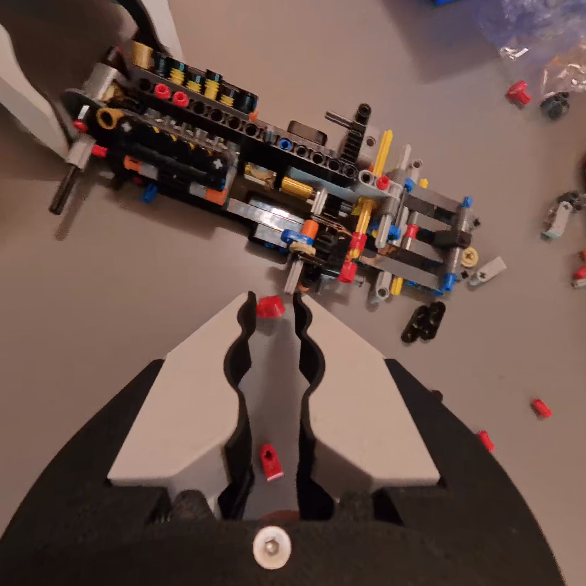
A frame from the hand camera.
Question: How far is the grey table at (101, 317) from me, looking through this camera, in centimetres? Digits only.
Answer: 14.7

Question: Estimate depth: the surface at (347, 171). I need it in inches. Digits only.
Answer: 6.4

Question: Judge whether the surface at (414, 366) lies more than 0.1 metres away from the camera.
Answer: Yes

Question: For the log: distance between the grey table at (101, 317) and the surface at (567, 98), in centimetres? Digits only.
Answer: 32.3

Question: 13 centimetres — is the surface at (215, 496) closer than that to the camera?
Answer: Yes

